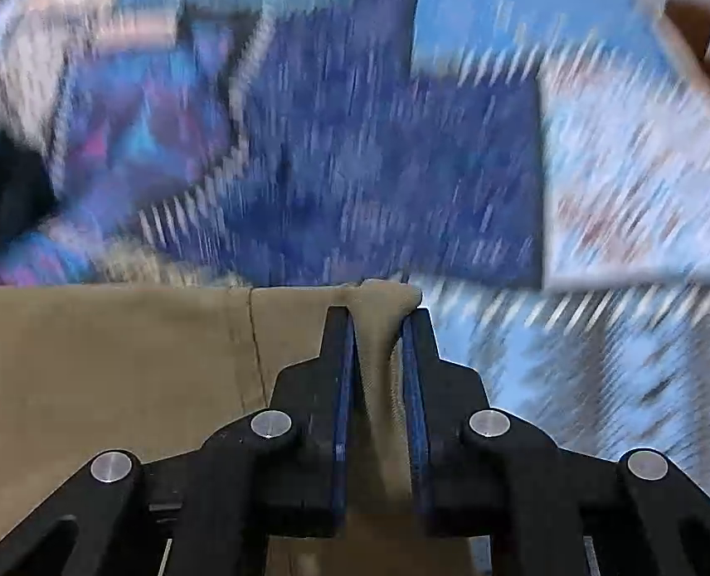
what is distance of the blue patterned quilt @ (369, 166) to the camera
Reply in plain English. The camera depth at the blue patterned quilt @ (369, 166) is 31.3 cm.
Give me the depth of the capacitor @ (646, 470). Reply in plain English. I can't spot any capacitor.
